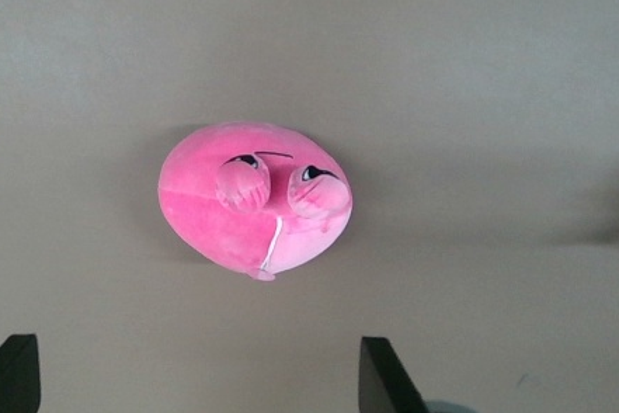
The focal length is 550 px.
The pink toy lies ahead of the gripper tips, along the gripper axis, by 26.0cm.
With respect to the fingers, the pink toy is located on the right.
